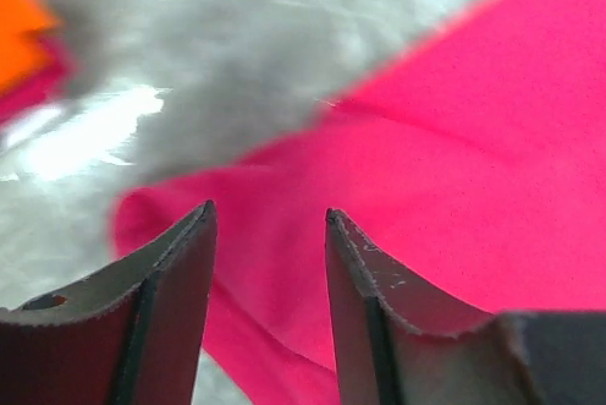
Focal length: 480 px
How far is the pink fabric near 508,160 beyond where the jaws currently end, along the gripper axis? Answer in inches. about 2.6 inches
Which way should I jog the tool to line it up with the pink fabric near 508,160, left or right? right
